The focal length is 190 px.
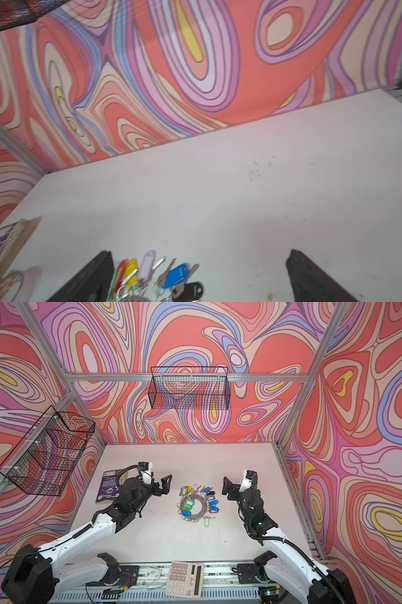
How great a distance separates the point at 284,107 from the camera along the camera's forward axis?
20.88 inches

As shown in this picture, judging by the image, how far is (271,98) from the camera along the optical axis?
52.1cm

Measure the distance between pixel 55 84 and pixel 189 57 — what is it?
16.53 inches

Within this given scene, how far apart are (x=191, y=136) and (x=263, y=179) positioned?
29.7cm

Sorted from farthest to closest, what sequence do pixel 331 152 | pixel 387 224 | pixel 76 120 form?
pixel 76 120, pixel 331 152, pixel 387 224

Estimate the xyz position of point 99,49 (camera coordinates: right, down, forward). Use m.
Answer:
(-0.269, -0.249, 0.496)

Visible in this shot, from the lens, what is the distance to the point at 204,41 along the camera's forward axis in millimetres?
459

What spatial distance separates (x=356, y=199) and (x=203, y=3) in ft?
1.489

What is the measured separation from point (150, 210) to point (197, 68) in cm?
35.1

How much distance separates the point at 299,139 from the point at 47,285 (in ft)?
1.924

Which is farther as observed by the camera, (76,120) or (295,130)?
(76,120)

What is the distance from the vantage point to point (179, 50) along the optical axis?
0.478m

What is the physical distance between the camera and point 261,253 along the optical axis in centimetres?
27.9

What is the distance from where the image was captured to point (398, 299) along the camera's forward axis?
20.3cm

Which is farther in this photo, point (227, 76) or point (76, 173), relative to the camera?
point (76, 173)

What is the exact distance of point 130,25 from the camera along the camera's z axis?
0.456m

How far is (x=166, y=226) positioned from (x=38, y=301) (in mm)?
269

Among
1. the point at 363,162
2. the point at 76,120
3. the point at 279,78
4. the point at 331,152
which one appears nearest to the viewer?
the point at 363,162

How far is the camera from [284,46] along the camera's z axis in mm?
446

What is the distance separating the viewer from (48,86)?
571 mm

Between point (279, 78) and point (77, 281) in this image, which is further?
point (279, 78)

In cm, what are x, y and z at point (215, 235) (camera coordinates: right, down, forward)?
(2.5, 13.6, 32.2)

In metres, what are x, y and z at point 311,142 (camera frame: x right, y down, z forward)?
(0.232, -0.017, 0.401)
